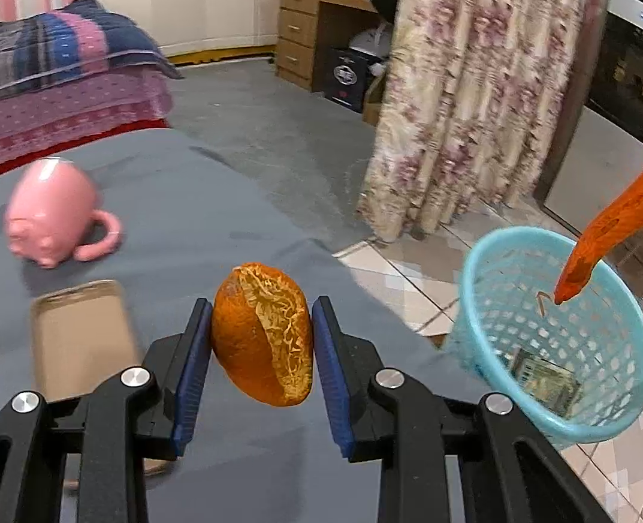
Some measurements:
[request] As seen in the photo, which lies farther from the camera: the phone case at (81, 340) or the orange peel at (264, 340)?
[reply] The phone case
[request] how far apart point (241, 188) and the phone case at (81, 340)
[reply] 22.4 cm
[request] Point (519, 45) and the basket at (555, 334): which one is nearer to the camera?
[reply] The basket at (555, 334)
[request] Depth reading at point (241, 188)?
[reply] 37.2 cm
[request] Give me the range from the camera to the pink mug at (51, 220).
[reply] 23.1 cm
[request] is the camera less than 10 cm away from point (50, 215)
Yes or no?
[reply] No
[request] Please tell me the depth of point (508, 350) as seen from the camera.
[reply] 47.5 cm
